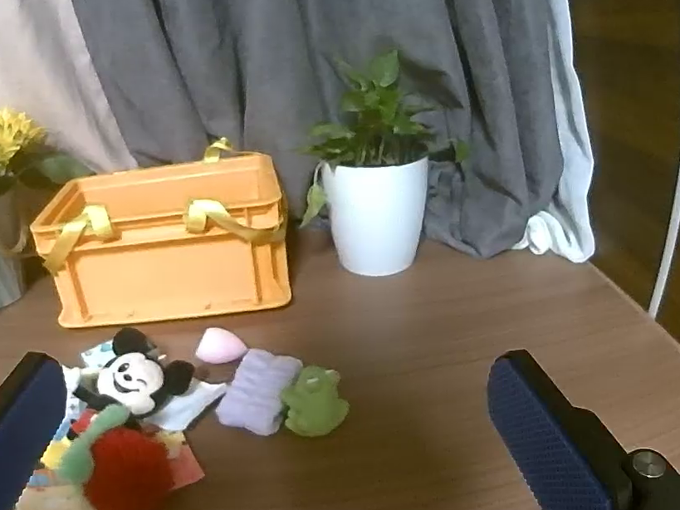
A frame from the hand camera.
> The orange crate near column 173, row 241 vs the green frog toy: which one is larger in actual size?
The orange crate.
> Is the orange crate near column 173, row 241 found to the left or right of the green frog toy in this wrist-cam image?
Left.
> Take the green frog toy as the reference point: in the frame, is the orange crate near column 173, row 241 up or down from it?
Up.
